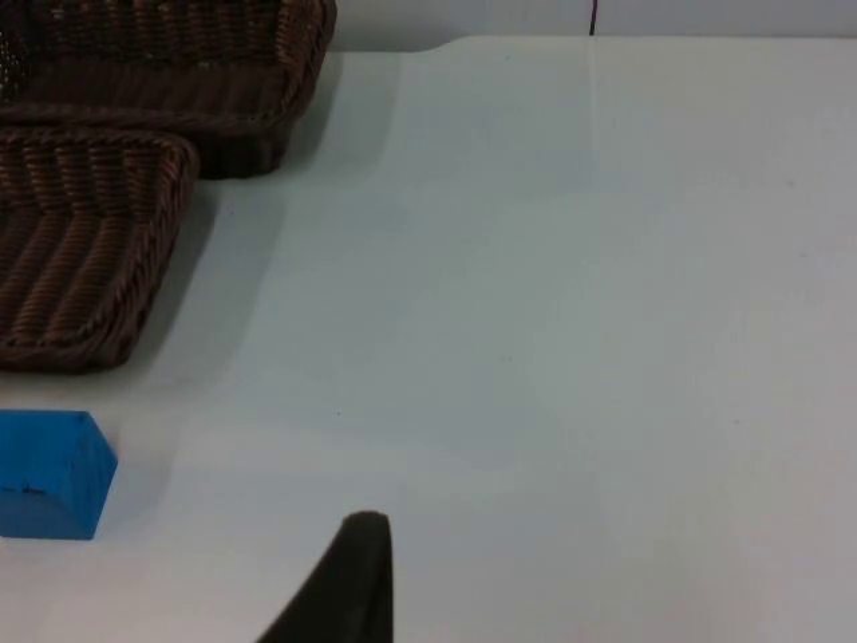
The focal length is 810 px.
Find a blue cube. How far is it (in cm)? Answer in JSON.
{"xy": [47, 476], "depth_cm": 40.0}
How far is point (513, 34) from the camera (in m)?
0.73
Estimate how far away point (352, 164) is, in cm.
62.5
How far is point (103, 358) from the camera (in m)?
0.47
